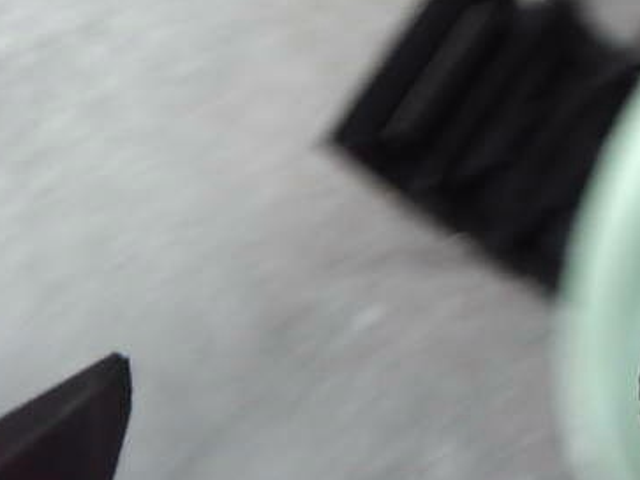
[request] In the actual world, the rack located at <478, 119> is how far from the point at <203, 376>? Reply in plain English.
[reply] Taking depth into account, the rack located at <478, 119> and the point at <203, 376> are 8.4 in apart.
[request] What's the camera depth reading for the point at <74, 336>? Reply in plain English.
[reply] The estimated depth of the point at <74, 336> from the camera is 20.4 in.
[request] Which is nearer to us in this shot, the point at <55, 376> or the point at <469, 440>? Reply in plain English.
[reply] Of the point at <55, 376> and the point at <469, 440>, the lower depth value goes to the point at <469, 440>.
